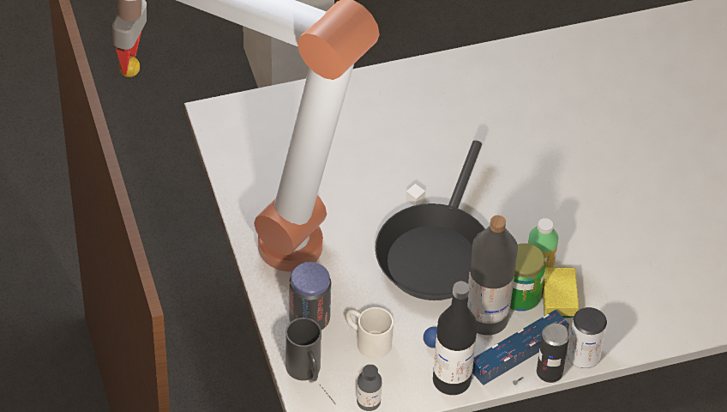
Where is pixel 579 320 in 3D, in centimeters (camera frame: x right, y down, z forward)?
(41.9, 22.3, 441.8)

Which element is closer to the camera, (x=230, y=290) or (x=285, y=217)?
(x=285, y=217)

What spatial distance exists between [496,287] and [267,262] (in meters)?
0.502

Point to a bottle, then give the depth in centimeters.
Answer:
(455, 344), 431.4 centimeters

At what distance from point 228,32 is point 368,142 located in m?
1.253

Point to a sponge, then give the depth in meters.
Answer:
[560,291], 4.569 meters

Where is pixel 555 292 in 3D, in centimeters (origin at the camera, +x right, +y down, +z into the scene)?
(38.5, 17.3, 456.8)

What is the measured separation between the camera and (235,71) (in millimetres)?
5915

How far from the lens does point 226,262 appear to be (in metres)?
5.524

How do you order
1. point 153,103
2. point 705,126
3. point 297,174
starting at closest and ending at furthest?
1. point 297,174
2. point 705,126
3. point 153,103

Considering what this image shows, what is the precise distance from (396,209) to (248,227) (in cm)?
31.2

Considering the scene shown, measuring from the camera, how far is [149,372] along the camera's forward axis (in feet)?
13.591

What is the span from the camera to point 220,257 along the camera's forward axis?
18.150ft

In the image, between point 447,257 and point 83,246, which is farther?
point 83,246

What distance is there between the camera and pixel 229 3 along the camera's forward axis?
4180 mm

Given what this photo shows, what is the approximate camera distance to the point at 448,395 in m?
4.447

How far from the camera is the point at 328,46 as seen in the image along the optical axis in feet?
13.187

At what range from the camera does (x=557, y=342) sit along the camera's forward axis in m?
4.370

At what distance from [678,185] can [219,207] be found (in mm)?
970
